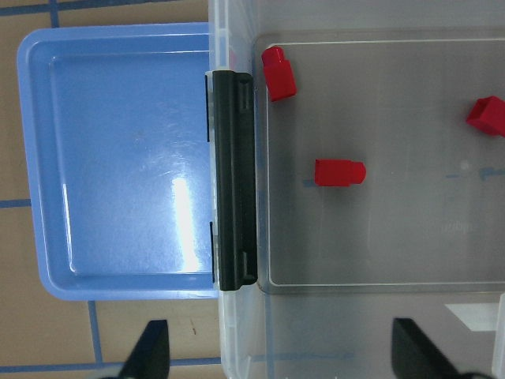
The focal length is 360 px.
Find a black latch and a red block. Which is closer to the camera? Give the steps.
Black latch: pixel (230, 108), depth ≈ 29.0 cm
Red block: pixel (278, 71), depth ≈ 41.7 cm
Depths: 29.0 < 41.7
Closer to the camera: black latch
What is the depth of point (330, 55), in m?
0.45
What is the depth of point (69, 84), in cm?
46.0
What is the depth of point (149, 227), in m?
0.48
